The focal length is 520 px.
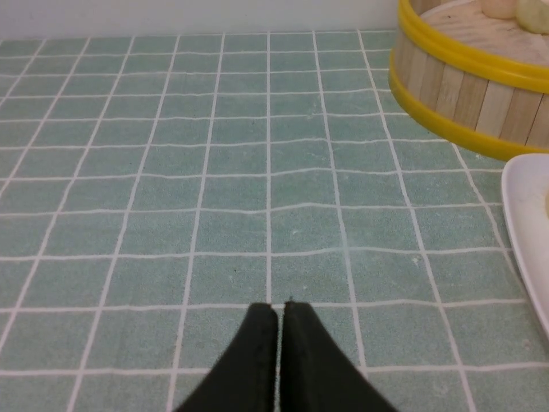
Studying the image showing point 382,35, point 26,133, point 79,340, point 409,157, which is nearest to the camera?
point 79,340

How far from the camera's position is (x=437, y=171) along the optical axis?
37.5 centimetres

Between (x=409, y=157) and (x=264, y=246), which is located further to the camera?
(x=409, y=157)

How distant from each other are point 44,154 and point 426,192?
0.285 meters

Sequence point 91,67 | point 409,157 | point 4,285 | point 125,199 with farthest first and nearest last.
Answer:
point 91,67 → point 409,157 → point 125,199 → point 4,285

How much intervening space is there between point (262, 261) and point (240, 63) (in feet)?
0.858

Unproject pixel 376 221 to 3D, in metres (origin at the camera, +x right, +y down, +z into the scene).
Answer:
(0.066, 0.010, 0.335)

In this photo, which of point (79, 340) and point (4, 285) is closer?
point (79, 340)

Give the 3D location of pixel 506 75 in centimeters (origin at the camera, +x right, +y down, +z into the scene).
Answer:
(15.4, -8.6, 34.7)

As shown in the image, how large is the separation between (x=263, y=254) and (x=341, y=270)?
48 mm

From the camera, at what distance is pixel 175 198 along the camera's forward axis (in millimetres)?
356

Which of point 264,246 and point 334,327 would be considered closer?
point 334,327

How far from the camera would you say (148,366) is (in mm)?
260

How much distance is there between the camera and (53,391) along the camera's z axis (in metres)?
0.250

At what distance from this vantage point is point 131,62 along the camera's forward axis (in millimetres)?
511

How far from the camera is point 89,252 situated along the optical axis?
32.0 centimetres

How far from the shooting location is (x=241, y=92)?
0.465m

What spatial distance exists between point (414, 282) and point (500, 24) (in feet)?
1.032

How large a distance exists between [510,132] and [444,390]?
20.4 centimetres

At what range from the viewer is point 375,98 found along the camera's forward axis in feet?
1.485

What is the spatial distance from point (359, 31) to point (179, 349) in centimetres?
41.3

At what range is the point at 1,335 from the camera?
0.903 ft

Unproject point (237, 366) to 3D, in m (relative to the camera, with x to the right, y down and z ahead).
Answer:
(-0.006, 0.027, 0.085)
